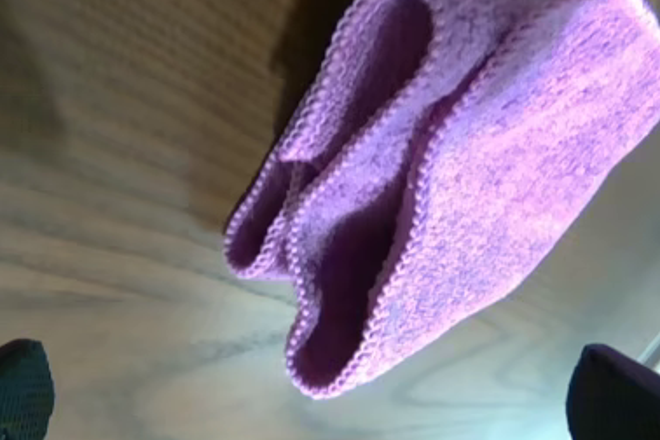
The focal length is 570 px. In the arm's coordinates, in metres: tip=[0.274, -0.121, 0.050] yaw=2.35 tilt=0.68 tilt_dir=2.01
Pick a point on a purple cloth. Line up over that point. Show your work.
Purple cloth: at (500, 79)
Spot straight below the gripper: (140, 178)
Offset right in the picture ≈ 0.064 m
Offset up in the picture ≈ 0.028 m
Picture right, in the arm's axes = (cos(yaw), sin(yaw)) = (cos(2.35), sin(2.35)) = (-0.703, 0.711)
Picture up, in the arm's axes = (-sin(yaw), cos(yaw)) = (-0.711, -0.703)
Move = offset right * picture right + offset up * picture up = 0.064 * (-0.703, 0.711) + 0.028 * (-0.711, -0.703) = (-0.065, 0.026) m
New position = tip + move = (0.274, -0.121) + (-0.065, 0.026) = (0.209, -0.095) m
Length of the move = sqrt((-0.065)^2 + 0.026^2) = 0.070 m
Lined up to begin with (within 0.02 m)? 0.070 >= 0.02, so no
